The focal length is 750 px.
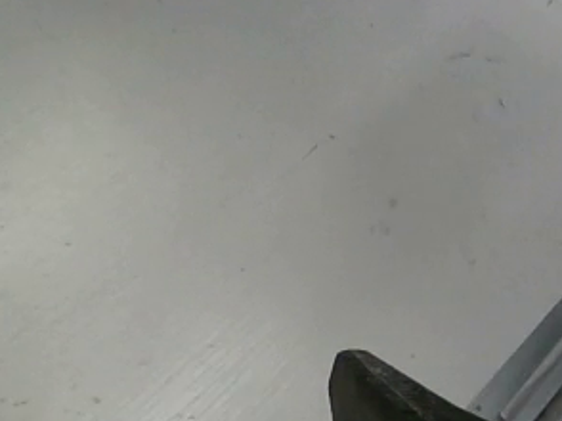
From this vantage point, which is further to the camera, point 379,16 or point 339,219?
point 379,16

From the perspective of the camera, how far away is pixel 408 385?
12.2cm

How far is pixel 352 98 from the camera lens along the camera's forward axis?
426mm

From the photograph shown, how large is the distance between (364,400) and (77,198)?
0.243m

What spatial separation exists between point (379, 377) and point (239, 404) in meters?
0.239

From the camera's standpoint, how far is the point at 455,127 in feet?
1.481

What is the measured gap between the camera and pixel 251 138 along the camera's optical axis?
39.2 cm

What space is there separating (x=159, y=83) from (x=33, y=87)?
2.50 inches

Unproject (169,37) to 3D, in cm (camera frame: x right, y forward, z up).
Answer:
(-5.8, 38.7, 8.8)

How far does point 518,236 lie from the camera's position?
45.2 cm

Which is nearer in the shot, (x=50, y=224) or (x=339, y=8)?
(x=50, y=224)

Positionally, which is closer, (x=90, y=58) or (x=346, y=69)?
(x=90, y=58)

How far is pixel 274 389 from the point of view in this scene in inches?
14.25

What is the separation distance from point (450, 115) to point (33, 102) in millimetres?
235

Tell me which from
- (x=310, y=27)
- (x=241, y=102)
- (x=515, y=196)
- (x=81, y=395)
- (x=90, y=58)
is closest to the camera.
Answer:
(x=81, y=395)

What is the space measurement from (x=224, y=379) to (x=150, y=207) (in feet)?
0.294

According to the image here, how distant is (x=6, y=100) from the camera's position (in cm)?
34.1

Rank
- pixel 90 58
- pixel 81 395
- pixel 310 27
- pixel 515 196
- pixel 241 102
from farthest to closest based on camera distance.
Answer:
pixel 515 196 → pixel 310 27 → pixel 241 102 → pixel 90 58 → pixel 81 395

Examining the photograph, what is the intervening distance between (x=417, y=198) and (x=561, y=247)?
0.319ft

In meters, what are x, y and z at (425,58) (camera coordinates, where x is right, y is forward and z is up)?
(0.079, 0.455, 0.085)

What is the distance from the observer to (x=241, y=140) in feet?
1.278

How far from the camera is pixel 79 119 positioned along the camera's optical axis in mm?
354

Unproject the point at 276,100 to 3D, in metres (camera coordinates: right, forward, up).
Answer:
(-0.004, 0.405, 0.057)
